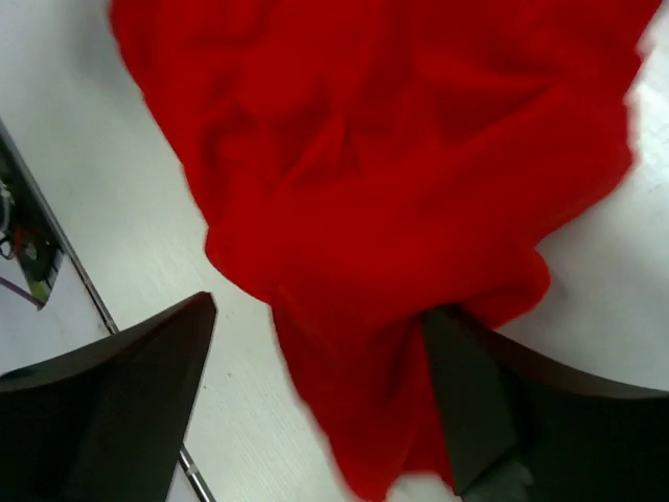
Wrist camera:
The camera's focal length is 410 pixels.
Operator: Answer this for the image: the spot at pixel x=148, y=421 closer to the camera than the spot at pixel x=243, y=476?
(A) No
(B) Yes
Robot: (B)
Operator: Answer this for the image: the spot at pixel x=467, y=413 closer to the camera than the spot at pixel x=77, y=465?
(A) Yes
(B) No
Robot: (B)
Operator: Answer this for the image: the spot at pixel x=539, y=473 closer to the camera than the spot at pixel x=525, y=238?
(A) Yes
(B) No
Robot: (A)
